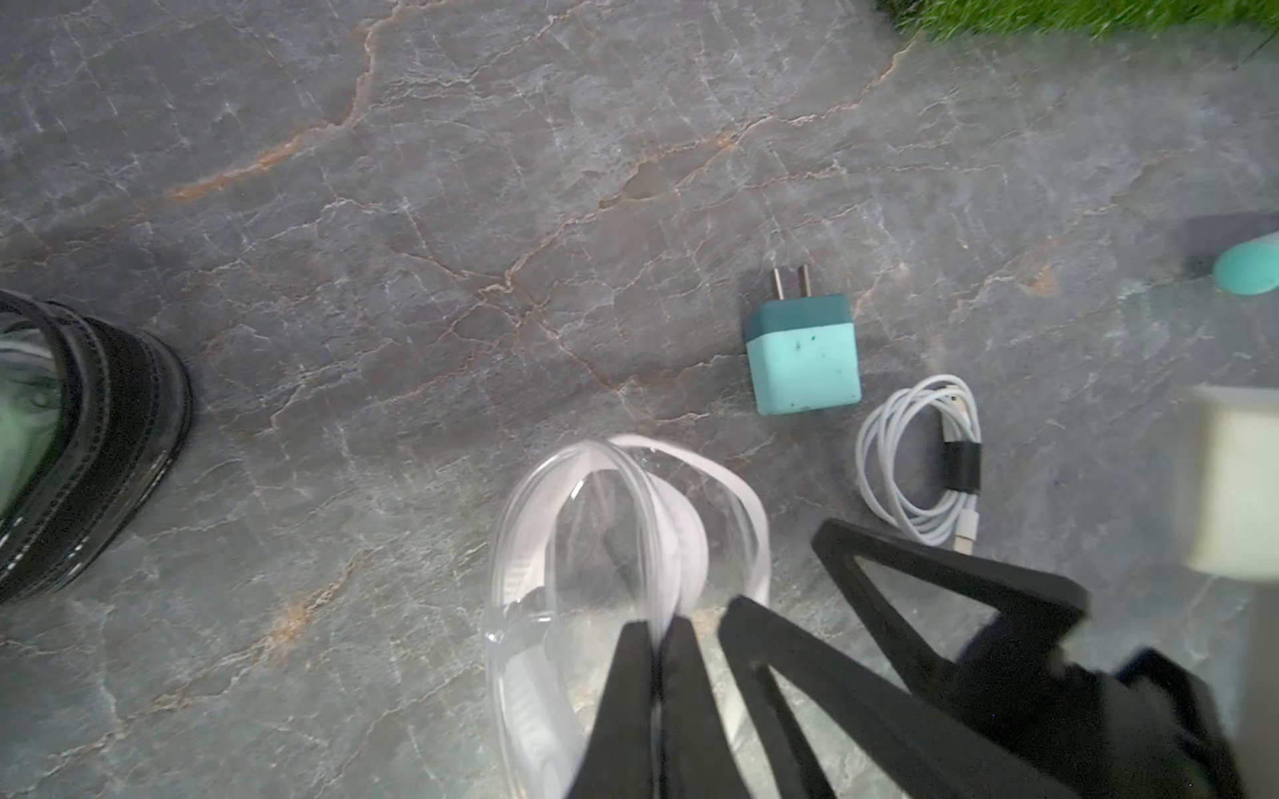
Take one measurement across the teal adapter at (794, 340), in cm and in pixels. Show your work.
Physical size: about 4.5 cm
Edge pixels: (746, 348), (854, 331)
Apparent size = sqrt((854 - 746)^2 + (348 - 331)^2) = 109 px
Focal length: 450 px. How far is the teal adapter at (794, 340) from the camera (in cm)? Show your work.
Depth = focal length * physical size / apparent size = 450 * 4.5 / 109 = 18.6 cm
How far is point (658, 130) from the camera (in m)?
0.22
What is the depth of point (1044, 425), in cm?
23.2
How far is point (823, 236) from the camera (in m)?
0.22
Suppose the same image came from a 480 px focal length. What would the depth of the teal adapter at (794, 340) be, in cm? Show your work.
Depth = focal length * physical size / apparent size = 480 * 4.5 / 109 = 19.8 cm
